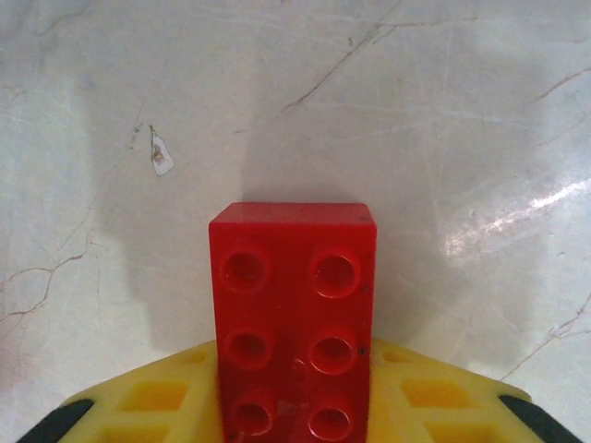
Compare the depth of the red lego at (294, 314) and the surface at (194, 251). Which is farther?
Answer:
The surface at (194, 251)
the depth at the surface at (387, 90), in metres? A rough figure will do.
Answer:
About 0.08 metres
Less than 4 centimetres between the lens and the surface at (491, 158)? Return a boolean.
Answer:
False
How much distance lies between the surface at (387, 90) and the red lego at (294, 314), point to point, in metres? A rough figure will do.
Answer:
About 0.05 metres
